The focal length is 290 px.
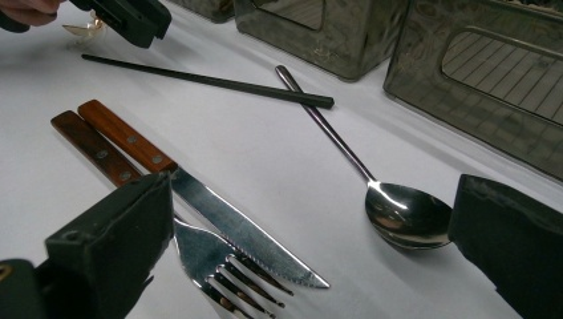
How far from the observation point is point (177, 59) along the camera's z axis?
0.871 feet

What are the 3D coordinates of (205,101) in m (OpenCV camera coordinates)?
(-0.058, -0.044, 0.221)

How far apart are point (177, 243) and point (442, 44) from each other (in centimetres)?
18.4

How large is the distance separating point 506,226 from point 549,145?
0.13 metres

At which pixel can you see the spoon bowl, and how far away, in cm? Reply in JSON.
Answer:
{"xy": [405, 217], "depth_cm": 13.9}

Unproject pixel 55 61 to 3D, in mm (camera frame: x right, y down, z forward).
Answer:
(-214, -92, 271)

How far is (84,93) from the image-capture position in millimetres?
234

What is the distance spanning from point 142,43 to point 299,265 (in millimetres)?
196

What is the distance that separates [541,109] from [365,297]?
18.7 cm

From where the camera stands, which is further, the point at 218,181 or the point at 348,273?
the point at 218,181

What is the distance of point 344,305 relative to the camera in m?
0.12

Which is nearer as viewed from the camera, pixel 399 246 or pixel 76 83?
pixel 399 246

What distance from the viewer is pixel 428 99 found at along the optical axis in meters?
0.19

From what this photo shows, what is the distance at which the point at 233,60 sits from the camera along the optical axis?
260 millimetres

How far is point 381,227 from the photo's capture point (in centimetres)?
14.0

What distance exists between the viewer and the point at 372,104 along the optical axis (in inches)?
8.33

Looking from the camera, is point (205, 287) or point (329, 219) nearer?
point (205, 287)

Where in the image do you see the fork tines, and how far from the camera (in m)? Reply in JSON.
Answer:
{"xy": [226, 278], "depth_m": 0.131}

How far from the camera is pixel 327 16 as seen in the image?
209 mm
